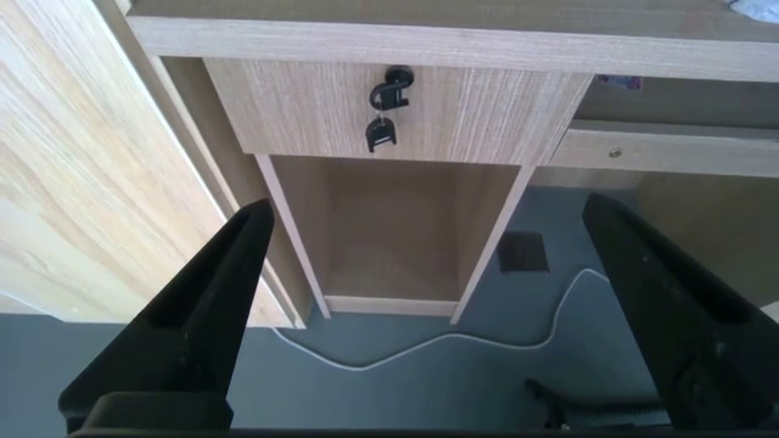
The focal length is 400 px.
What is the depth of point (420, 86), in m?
0.293
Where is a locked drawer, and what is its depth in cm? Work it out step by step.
Pixel: (482, 116)
Opposite edges: (224, 105), (569, 119)
Size in pixels = √((569 - 224)² + (119 - 105)²) = 345 px
Real size ≈ 27.7 cm
Distance = focal length · real size / size in pixels = 400 · 27.7 / 345 = 32.1 cm
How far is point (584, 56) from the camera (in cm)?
25.2
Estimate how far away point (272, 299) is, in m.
0.636
